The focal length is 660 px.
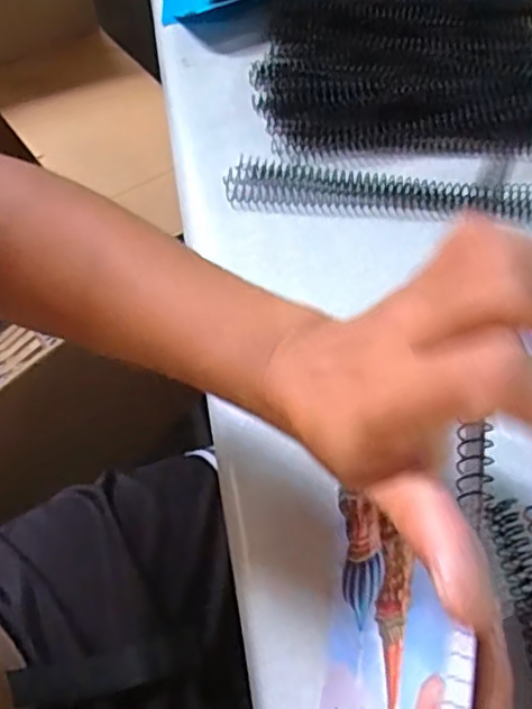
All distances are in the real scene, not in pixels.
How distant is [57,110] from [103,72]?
0.262 ft

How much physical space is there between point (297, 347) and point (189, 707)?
296mm

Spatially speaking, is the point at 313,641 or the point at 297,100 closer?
the point at 313,641

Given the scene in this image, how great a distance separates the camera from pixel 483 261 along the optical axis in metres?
0.177

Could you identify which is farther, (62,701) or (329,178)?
(329,178)

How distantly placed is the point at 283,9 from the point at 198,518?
438mm

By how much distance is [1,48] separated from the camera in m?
0.826

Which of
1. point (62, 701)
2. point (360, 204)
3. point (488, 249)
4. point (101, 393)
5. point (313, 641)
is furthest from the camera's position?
point (101, 393)

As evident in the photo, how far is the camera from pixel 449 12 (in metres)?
0.537

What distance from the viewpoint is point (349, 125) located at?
49.1 centimetres

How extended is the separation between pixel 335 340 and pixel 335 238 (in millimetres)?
232

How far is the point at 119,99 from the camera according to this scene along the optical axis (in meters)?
0.690

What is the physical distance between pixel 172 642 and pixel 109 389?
230 mm

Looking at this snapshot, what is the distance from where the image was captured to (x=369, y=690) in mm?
306

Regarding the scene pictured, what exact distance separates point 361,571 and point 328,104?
1.103 ft

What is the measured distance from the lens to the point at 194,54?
55.9 cm

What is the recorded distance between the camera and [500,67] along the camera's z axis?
1.662 feet

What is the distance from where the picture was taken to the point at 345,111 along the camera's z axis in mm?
490

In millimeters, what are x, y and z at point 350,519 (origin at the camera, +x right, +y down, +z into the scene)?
(44, 83, 355)

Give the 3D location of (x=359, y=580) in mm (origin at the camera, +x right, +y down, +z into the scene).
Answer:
(45, 106, 335)

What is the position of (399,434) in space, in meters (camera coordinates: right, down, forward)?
(0.038, 0.022, 0.190)

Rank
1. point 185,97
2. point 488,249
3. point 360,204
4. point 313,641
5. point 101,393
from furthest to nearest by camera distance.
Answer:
point 101,393 > point 185,97 > point 360,204 > point 313,641 > point 488,249

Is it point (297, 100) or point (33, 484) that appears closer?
point (297, 100)
